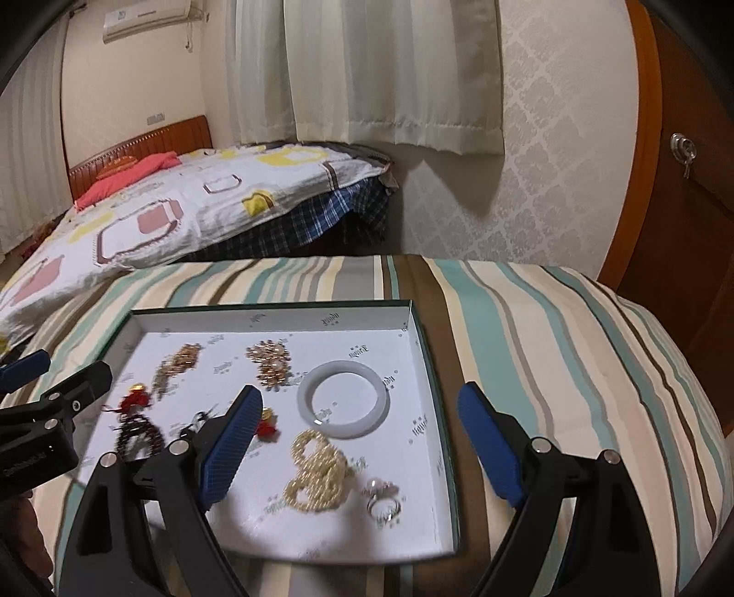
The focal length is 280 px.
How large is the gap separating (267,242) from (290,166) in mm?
263

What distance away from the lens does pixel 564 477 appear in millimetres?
53

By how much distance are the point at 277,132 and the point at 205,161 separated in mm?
494

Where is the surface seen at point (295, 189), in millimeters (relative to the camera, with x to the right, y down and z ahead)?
(-170, -339, 697)

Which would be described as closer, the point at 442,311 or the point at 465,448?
the point at 465,448

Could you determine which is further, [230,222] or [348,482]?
[230,222]

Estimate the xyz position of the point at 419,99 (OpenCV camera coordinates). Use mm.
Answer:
(168, -586, 589)

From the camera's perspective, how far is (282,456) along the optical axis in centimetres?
17.9

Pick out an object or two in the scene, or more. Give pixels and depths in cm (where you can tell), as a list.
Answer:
- striped bed (551, 331): 26.0 cm
- white bangle (343, 398)
- pearl strand (317, 475)

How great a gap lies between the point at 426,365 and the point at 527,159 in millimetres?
652

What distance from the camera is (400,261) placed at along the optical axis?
0.395 metres

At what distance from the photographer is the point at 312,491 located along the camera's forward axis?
14.9 centimetres

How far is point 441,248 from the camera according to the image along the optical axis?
2.931 ft

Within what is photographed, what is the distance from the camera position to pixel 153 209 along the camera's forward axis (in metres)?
0.580

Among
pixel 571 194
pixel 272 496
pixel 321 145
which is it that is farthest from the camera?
pixel 321 145

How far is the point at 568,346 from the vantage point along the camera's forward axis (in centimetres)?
24.4

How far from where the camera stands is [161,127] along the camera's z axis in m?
1.600

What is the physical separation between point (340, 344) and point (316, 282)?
9.8 centimetres
